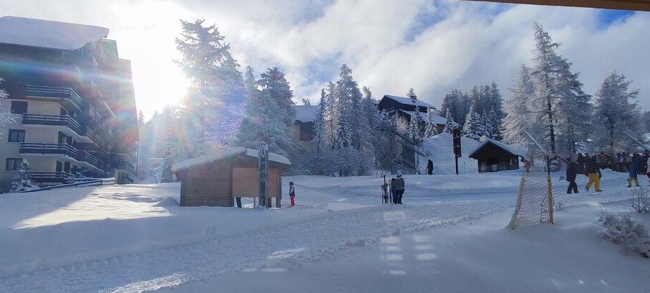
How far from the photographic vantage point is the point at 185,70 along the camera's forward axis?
31941 millimetres

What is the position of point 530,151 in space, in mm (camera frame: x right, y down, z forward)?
(4594, 105, 9353)

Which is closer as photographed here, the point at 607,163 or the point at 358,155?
the point at 607,163

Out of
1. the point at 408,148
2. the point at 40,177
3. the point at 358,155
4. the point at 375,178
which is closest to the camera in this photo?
the point at 40,177

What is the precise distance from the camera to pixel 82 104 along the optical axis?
3865cm

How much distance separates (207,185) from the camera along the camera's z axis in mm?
17736

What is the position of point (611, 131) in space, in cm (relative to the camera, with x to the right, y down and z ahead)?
(2673, -142, 3912)

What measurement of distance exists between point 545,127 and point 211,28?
102 ft

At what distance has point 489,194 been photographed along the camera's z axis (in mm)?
25795

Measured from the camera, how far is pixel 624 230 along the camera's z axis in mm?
7615

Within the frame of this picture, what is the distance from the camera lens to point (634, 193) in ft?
38.6

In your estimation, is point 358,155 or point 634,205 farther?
point 358,155

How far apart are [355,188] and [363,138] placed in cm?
2524

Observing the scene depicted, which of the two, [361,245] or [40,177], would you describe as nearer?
[361,245]

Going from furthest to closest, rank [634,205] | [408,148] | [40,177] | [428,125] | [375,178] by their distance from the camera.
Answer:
1. [428,125]
2. [408,148]
3. [375,178]
4. [40,177]
5. [634,205]

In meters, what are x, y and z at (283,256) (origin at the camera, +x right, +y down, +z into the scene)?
(-0.77, 2.01, 7.52)

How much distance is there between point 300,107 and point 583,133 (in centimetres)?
4368

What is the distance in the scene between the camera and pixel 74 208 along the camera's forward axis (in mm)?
16563

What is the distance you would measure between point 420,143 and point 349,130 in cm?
1549

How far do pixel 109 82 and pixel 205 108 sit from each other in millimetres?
24166

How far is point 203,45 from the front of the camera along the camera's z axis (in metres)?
32.2

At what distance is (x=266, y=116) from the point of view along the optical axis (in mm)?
40702

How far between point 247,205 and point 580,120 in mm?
31514
